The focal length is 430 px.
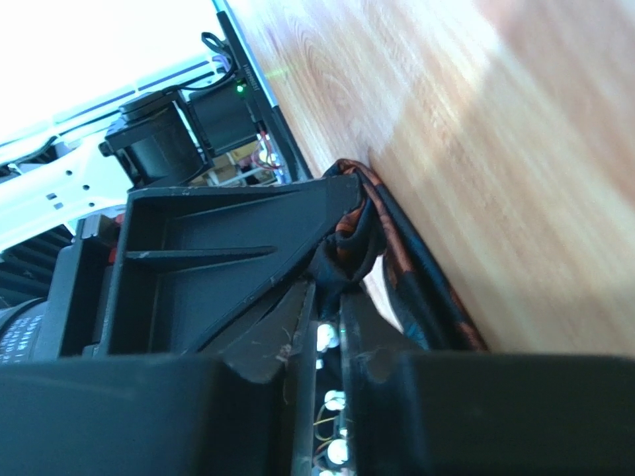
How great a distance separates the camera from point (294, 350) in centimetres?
8.5

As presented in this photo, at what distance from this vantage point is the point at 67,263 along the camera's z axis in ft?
0.480

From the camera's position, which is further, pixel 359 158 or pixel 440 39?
pixel 359 158

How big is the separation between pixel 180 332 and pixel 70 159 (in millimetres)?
326

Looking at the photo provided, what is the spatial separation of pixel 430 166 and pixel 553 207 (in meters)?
0.040

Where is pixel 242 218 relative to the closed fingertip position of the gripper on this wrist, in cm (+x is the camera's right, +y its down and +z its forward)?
(-3.0, -2.4, 0.1)

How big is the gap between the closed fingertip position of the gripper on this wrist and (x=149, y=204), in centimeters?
7.0

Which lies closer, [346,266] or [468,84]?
[468,84]

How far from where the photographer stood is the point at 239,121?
1.393 feet

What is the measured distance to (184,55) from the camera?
0.743 m

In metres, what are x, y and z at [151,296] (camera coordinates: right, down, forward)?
(-0.056, 0.020, 0.147)

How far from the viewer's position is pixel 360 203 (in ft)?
0.462

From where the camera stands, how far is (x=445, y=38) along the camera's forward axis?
6.6 centimetres

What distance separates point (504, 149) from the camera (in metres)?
0.063

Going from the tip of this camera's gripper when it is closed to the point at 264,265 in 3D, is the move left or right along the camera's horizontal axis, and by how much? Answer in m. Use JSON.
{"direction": "left", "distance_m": 0.021}

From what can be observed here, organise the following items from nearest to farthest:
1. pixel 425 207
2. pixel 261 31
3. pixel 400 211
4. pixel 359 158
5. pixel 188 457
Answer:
pixel 188 457 < pixel 425 207 < pixel 400 211 < pixel 359 158 < pixel 261 31

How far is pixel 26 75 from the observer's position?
27.60 inches

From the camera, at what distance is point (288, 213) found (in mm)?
146

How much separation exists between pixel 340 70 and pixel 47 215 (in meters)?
0.368

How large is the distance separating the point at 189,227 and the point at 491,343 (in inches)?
4.23

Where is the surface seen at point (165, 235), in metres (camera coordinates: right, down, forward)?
(-0.055, -0.001, 0.156)

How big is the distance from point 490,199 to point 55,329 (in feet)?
0.441

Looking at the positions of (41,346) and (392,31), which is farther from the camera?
(41,346)

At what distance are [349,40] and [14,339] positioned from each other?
0.503 ft

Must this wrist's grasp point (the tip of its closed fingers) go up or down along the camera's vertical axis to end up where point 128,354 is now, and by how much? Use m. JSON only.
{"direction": "down", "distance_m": 0.019}

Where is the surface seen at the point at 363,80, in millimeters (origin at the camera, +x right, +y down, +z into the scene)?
(12, -42, 114)

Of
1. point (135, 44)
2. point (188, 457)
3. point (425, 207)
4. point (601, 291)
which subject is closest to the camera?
point (188, 457)
